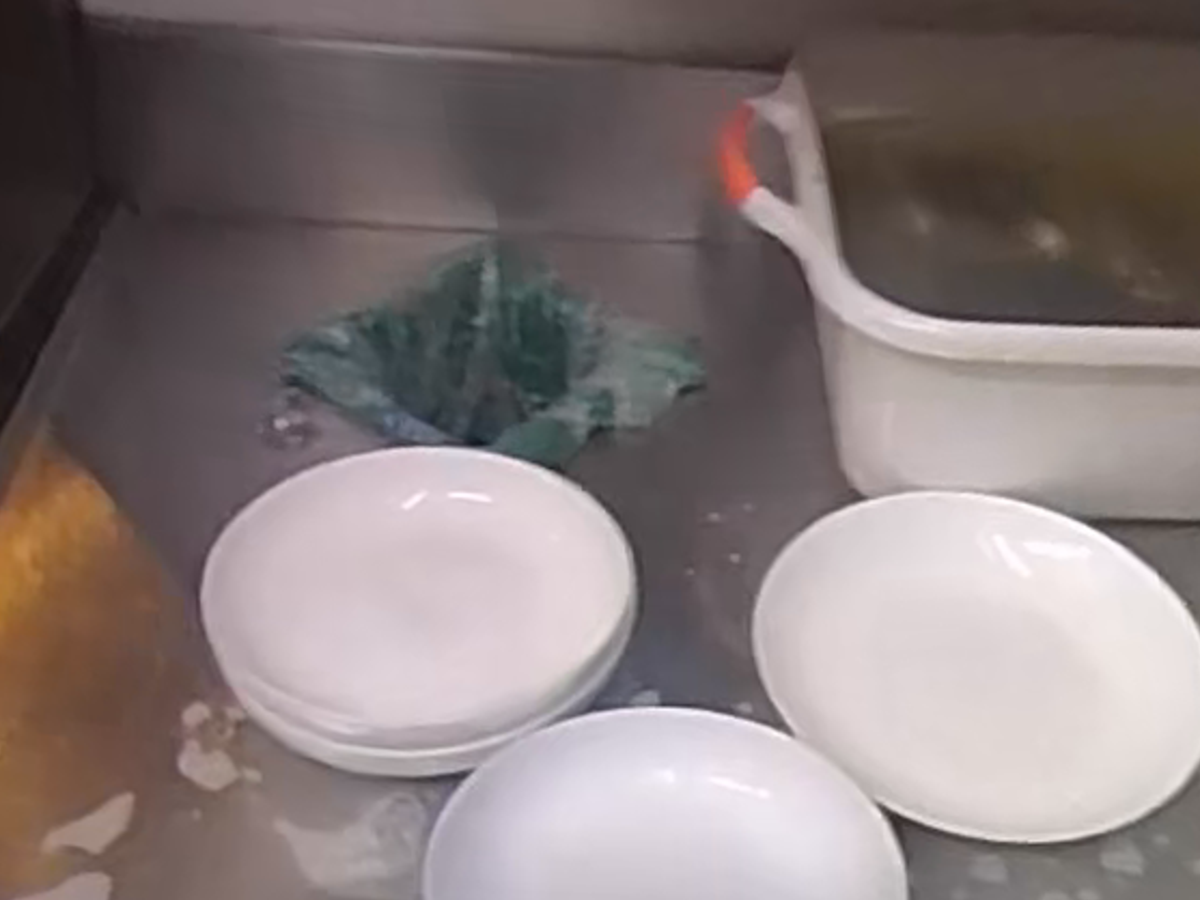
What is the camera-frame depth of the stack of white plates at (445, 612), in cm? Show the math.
Edges: (200, 612), (637, 612)
Actual size parallel to the image plane ≈ 23.7 cm
Size in the image = 637 - 200 = 437 px
Focal length ≈ 1560 px
Depth = focal length × actual size / size in the image = 1560 × 23.7 / 437 = 84.6 cm
